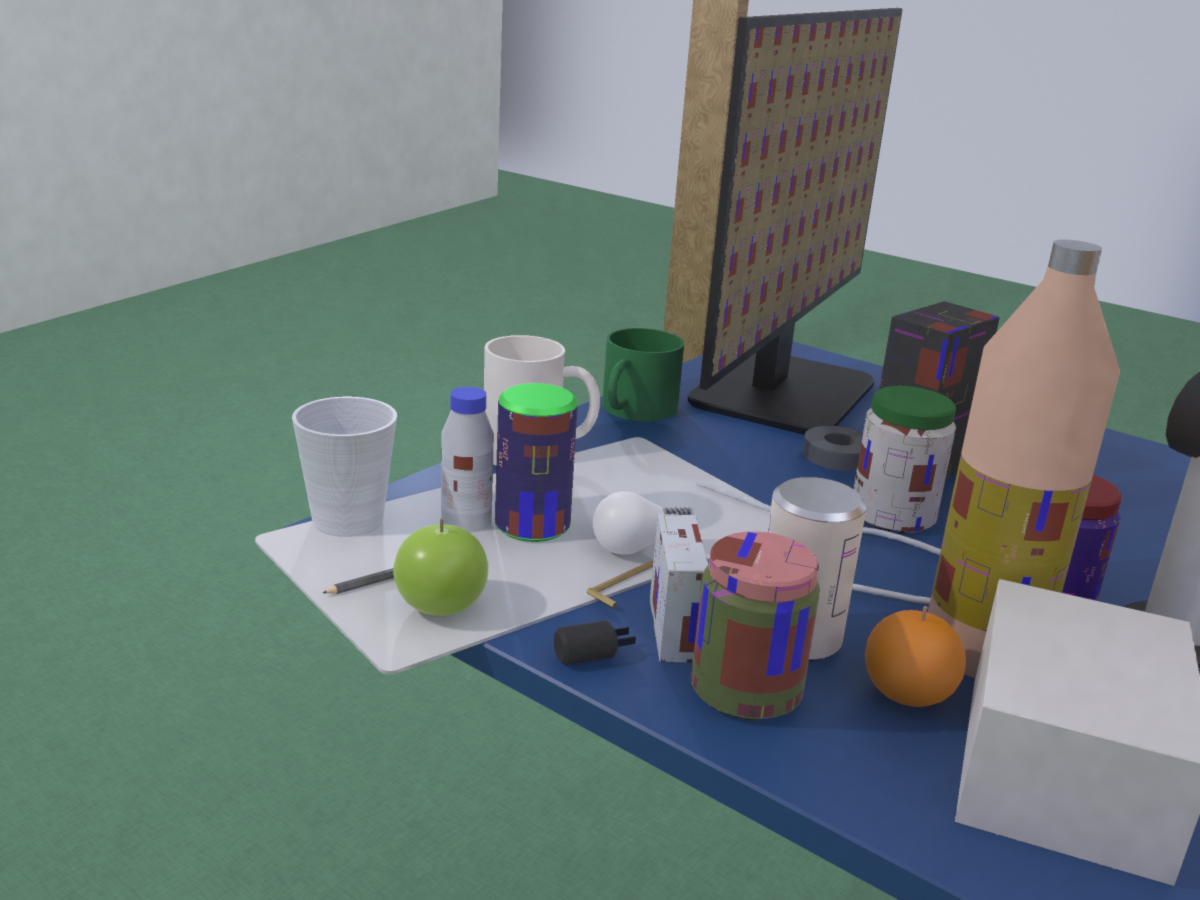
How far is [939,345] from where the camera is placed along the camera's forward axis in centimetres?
105.3

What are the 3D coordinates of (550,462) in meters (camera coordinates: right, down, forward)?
(-0.041, 0.010, 0.933)

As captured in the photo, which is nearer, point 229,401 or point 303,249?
point 229,401

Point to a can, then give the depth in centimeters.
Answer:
(535,461), 93.0 centimeters

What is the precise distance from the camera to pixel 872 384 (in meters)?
1.369

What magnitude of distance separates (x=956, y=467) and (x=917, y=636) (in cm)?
42.9

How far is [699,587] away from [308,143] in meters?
4.399

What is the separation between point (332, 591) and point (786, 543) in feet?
1.138

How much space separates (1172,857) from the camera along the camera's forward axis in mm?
642

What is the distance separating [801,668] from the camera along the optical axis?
2.482 feet

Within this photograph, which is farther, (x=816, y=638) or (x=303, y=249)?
(x=303, y=249)

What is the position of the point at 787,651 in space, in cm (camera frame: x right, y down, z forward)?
(12.2, 13.1, 73.9)

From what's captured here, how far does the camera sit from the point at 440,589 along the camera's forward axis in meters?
0.817

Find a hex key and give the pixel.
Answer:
(614, 581)

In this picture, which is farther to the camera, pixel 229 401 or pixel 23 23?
pixel 23 23

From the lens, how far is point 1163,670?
0.695 m

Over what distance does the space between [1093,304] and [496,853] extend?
1323 mm

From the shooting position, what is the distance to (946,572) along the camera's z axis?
0.826m

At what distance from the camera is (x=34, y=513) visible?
103.26 inches
